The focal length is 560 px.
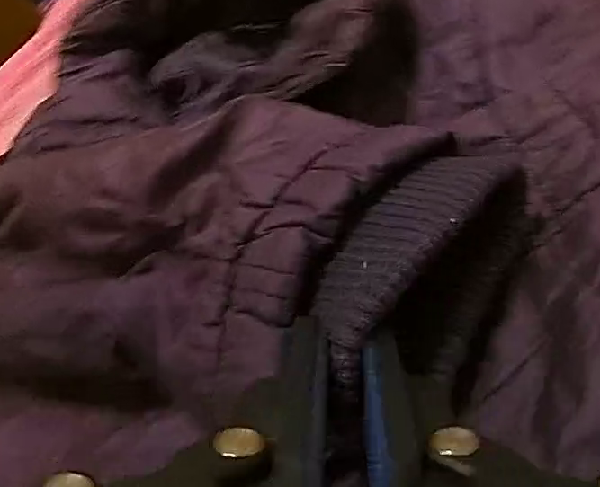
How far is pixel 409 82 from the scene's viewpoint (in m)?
0.229

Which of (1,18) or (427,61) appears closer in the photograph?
(427,61)

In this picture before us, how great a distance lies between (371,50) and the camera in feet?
0.734

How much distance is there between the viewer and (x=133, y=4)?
343mm

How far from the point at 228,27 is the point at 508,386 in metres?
0.299

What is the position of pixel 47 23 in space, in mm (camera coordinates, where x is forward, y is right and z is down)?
(627, -333, -275)

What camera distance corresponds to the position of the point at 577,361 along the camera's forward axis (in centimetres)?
12.2

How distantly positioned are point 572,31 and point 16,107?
491 mm

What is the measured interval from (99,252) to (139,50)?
0.217 meters

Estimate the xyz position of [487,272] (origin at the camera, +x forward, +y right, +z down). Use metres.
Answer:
(0.137, 0.048, 0.008)

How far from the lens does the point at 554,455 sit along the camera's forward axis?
0.115 m

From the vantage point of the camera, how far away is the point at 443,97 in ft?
0.700

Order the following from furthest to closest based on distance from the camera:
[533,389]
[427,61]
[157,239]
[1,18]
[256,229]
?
[1,18], [427,61], [157,239], [256,229], [533,389]

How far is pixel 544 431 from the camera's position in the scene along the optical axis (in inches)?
4.69

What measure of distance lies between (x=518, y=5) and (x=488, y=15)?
0.014 metres

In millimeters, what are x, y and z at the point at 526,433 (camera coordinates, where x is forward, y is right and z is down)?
(121, 54, 47)

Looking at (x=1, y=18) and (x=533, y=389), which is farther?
(x=1, y=18)

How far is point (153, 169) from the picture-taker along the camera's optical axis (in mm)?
182

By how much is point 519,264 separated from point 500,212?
0.016m

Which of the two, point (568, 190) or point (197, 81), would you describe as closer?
point (568, 190)

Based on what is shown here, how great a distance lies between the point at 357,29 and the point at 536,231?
11.9cm

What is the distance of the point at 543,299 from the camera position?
0.136 m

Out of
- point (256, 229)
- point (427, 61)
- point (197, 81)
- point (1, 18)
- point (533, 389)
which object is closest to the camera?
point (533, 389)
